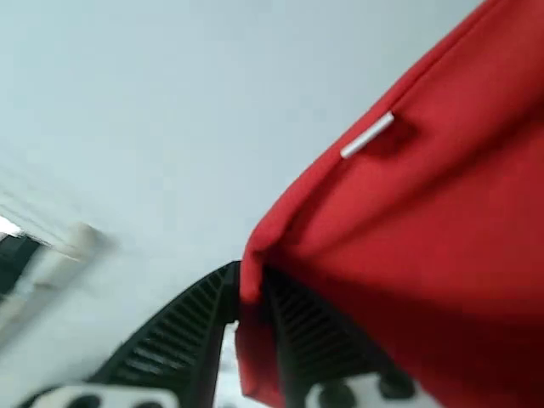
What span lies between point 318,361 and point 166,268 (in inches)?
22.41

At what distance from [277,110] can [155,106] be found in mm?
152

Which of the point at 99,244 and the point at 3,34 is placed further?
the point at 99,244

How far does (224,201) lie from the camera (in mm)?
566

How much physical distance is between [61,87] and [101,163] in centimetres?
10.2

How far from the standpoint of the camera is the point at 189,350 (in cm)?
9.0

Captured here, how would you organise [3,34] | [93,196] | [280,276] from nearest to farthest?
[280,276]
[3,34]
[93,196]

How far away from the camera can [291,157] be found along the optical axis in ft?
1.770

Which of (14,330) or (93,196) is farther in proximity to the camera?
(14,330)

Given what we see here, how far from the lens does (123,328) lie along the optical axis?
688 millimetres

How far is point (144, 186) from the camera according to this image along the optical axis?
53.1 cm

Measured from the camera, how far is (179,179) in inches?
21.00

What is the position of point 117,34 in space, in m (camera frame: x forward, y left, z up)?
(0.420, 0.167, 0.185)

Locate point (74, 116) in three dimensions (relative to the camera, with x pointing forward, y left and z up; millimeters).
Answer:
(462, 236, 105)

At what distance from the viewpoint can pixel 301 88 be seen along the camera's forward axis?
1.594 feet

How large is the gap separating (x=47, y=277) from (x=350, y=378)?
2.009 feet

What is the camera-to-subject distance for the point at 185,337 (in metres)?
0.095
